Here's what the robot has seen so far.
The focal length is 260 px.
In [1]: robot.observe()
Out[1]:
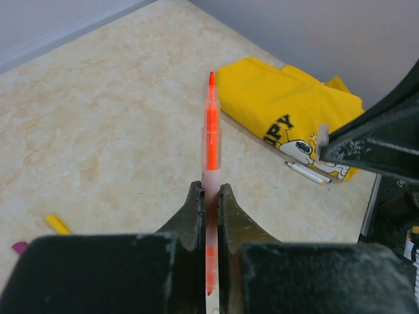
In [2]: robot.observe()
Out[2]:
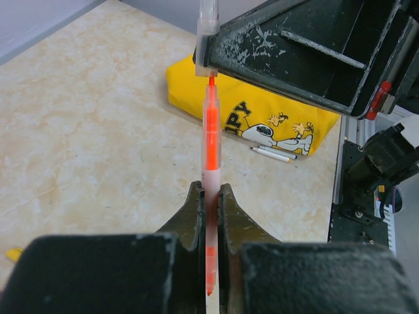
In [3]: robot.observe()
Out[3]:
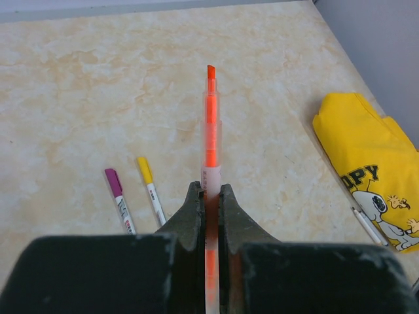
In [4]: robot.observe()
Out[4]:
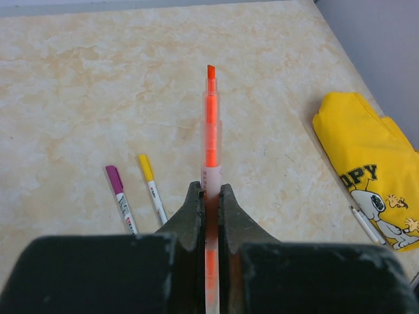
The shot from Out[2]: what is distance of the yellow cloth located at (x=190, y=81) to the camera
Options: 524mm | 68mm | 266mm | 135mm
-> 524mm
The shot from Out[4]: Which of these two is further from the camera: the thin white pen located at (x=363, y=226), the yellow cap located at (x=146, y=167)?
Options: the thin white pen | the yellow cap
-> the thin white pen
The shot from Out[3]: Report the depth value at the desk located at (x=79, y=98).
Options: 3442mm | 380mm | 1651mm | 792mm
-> 380mm
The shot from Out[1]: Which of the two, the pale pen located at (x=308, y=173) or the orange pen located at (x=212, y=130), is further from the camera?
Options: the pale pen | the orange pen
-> the pale pen
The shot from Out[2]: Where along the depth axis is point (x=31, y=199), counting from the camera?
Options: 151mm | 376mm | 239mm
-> 376mm
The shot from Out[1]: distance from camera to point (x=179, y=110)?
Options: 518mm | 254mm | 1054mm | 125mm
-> 518mm
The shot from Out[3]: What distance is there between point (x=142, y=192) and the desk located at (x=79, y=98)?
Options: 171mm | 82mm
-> 171mm
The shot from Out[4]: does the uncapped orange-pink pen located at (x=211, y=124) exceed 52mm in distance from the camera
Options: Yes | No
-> Yes
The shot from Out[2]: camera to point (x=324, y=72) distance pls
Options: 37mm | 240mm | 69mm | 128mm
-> 128mm
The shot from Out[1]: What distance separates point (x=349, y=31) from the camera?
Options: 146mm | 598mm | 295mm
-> 598mm
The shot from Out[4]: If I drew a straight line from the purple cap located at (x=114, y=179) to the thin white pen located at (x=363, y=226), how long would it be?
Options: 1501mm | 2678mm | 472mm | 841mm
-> 472mm
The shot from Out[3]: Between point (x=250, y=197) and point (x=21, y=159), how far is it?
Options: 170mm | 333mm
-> 333mm
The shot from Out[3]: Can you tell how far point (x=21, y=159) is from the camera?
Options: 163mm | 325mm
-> 325mm
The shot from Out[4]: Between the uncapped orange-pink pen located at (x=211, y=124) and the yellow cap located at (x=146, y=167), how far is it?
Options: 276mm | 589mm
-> 276mm
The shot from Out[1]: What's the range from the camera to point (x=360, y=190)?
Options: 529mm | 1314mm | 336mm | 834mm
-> 529mm
